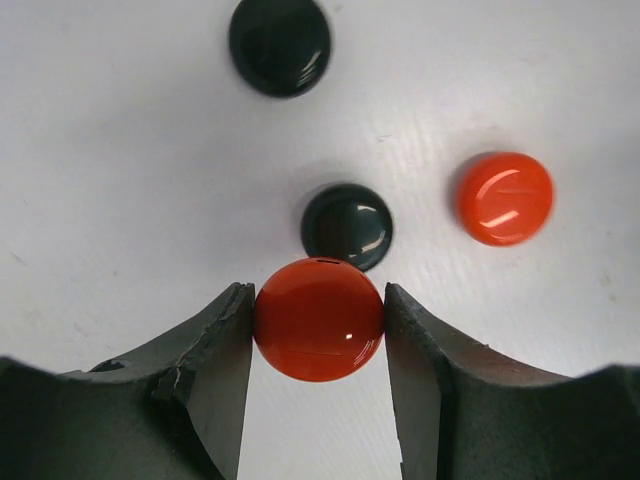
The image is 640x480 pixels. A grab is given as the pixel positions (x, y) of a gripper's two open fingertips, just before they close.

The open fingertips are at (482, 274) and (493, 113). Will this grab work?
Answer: Yes

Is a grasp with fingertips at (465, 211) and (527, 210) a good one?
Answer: No

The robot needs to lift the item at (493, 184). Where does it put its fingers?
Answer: [[471, 258], [524, 133]]

